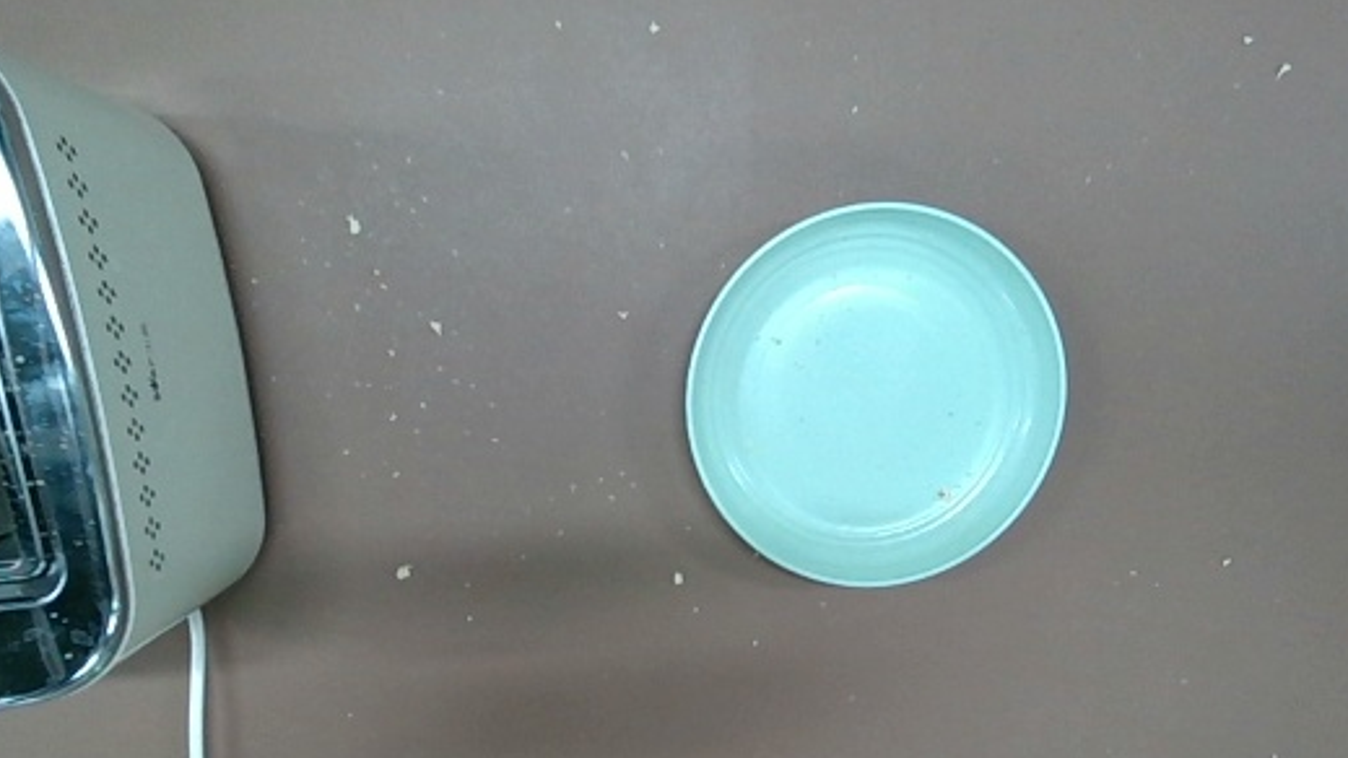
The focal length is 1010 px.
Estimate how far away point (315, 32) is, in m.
0.49
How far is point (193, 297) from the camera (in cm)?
46.1
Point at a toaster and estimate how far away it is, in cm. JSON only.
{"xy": [32, 455], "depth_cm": 35.5}
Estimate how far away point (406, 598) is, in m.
0.56
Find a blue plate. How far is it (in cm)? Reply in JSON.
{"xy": [879, 364], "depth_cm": 53.1}
